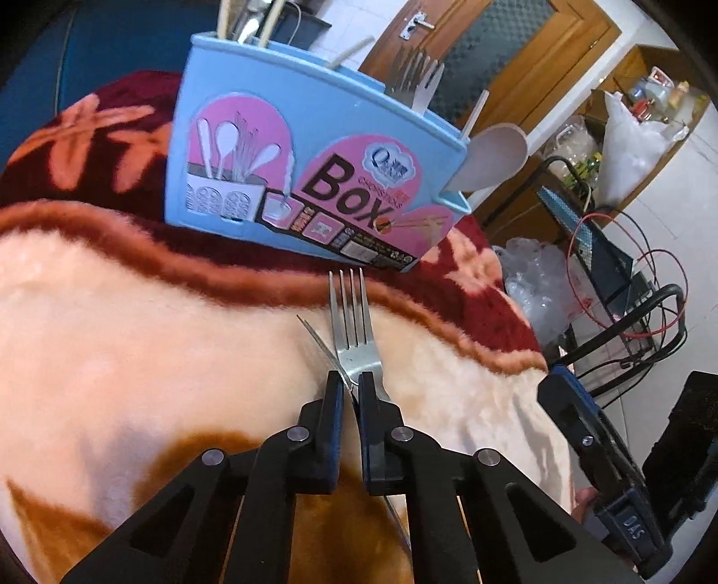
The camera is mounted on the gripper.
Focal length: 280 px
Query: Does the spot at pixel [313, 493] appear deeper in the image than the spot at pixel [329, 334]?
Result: no
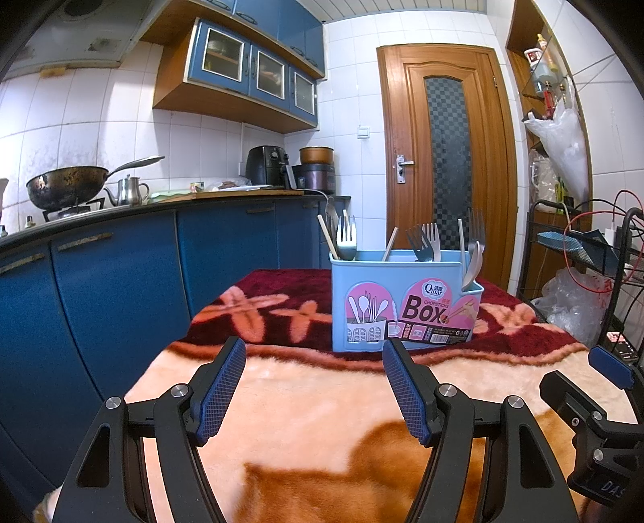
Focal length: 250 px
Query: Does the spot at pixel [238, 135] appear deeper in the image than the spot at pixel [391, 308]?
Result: yes
